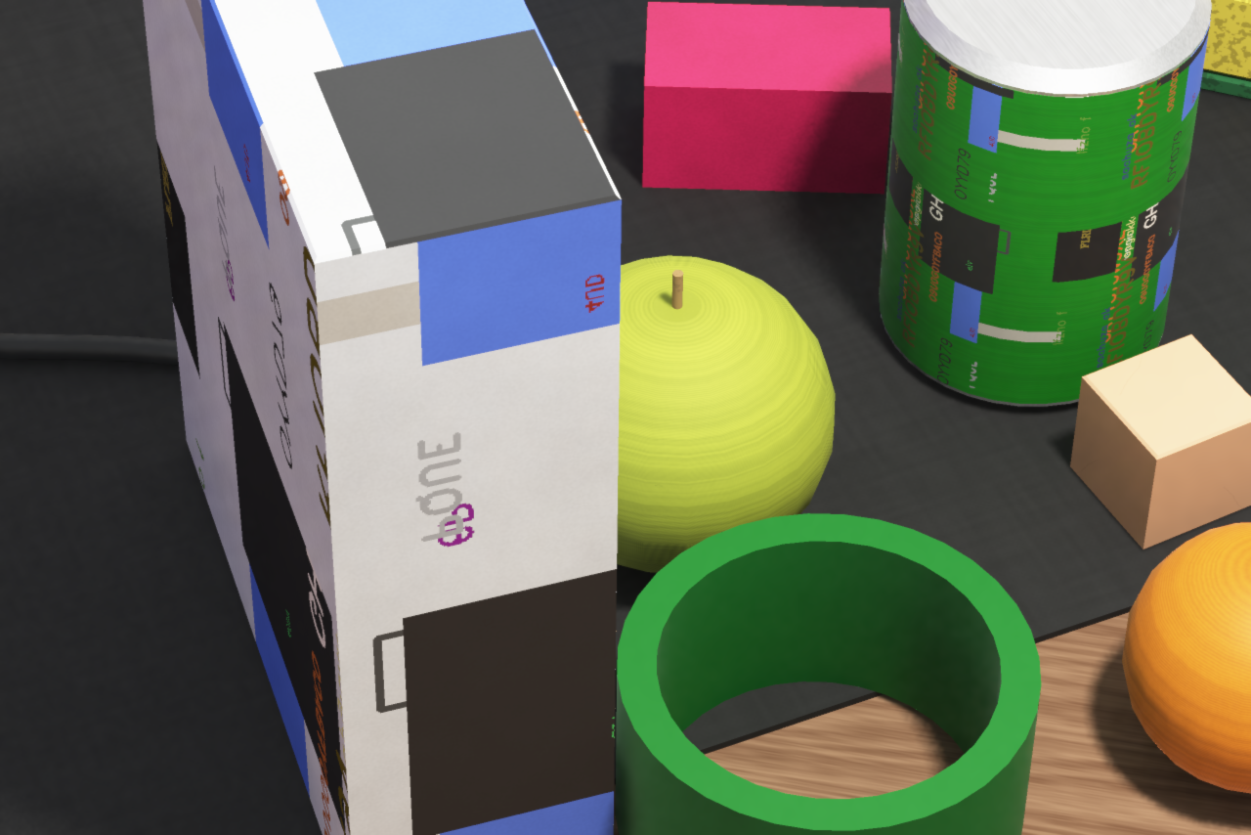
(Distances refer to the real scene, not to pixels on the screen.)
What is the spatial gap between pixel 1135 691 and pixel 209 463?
0.749ft

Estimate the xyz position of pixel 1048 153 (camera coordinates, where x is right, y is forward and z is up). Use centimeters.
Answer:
(10.0, 90.4, 6.2)

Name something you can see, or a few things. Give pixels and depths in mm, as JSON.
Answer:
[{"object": "can", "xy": [1036, 187], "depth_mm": 911}]

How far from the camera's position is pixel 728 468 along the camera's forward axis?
0.879 metres

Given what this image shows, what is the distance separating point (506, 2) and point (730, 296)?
0.501ft

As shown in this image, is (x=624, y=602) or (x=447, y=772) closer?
(x=447, y=772)

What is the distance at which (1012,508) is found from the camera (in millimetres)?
942

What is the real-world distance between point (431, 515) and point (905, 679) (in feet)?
0.561

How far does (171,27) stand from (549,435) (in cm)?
13.7

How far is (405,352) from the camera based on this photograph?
0.728m

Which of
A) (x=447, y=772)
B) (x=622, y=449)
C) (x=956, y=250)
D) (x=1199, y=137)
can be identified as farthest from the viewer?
(x=1199, y=137)

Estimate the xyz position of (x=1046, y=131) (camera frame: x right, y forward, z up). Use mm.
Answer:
(99, 899, 67)

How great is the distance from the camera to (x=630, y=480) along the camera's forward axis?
88.0 cm

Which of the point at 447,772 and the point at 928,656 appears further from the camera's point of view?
the point at 928,656

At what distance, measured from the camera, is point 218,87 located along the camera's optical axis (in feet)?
2.540

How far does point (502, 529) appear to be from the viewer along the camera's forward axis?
0.770 m

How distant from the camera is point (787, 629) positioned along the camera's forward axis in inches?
34.91

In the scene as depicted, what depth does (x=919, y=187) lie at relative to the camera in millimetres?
934
